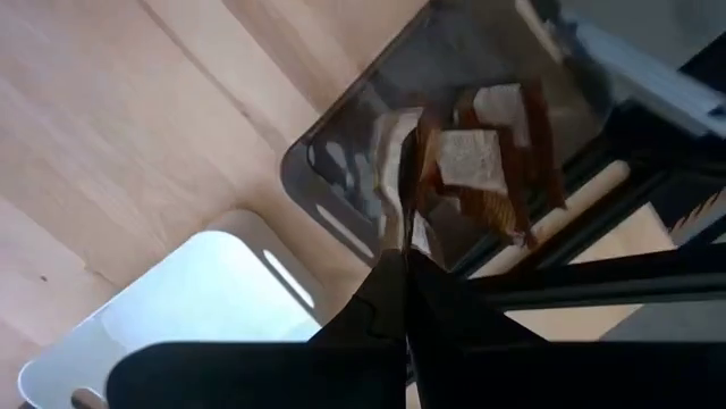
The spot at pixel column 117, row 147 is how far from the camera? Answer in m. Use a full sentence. The camera is separated from the spot at pixel column 117, row 147 by 0.289 meters.
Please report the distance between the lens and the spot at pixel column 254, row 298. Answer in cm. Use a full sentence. The depth of the spot at pixel column 254, row 298 is 33.0 centimeters.
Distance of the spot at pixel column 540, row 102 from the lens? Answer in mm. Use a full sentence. Looking through the camera, the spot at pixel column 540, row 102 is about 198 millimeters away.
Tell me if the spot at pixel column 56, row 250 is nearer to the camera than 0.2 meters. no
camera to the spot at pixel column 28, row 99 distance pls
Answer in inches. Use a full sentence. The range from the camera to the spot at pixel column 28, row 99 is 10.7 inches.
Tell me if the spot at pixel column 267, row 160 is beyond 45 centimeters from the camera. no
